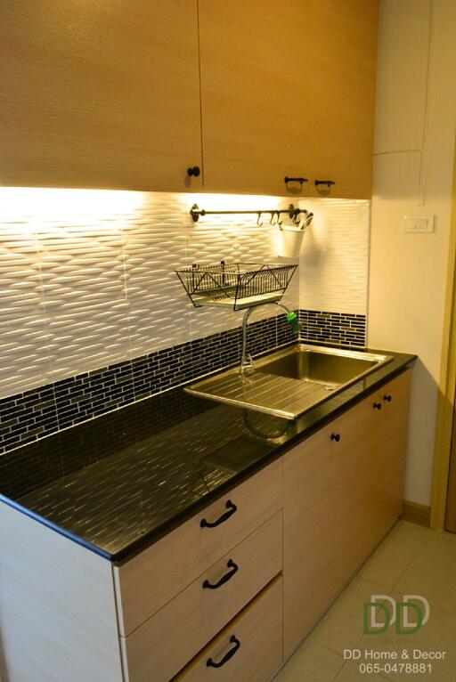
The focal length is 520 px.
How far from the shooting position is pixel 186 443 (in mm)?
1499

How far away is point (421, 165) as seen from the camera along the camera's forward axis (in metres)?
2.24

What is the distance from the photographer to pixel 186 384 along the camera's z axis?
200 cm

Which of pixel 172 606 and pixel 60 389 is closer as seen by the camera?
pixel 172 606

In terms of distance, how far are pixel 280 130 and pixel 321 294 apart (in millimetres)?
1018

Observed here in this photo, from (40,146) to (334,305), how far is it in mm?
1763

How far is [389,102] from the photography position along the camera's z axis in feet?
7.45

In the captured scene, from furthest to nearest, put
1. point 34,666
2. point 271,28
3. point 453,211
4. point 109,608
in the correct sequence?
point 453,211
point 271,28
point 34,666
point 109,608

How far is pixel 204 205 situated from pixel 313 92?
56 cm

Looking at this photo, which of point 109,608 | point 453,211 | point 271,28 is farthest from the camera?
point 453,211

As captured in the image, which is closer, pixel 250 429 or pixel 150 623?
pixel 150 623

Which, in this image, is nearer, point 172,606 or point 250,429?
point 172,606

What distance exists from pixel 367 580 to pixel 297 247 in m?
1.43

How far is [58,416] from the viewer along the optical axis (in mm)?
1562

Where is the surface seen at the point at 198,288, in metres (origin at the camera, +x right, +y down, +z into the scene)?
(-0.11, -0.20, 1.98)

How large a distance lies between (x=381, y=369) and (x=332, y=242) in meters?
0.71

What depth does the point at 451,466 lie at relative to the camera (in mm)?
2408

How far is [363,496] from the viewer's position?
210 cm

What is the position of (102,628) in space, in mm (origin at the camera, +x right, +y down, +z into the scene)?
(-268, 615, 1108)

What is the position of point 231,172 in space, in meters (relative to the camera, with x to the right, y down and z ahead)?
(0.01, -0.51, 1.57)

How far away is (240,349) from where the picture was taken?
7.42ft

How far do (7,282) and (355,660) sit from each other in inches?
66.4

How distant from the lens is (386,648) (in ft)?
6.05
